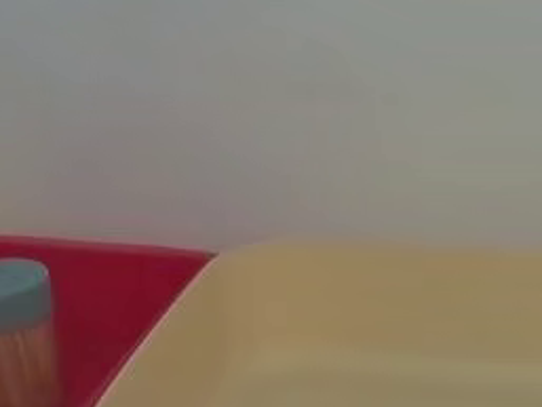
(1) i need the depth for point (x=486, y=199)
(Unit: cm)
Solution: Around 50.4 centimetres
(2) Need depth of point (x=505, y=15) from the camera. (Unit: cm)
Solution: Around 46.3 centimetres
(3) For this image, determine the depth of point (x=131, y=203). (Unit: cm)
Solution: Around 57.2 centimetres
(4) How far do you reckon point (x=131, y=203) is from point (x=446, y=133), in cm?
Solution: Around 21.5 centimetres
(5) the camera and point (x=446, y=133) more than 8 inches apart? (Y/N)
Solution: Y
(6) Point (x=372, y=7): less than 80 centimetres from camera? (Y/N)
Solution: Y
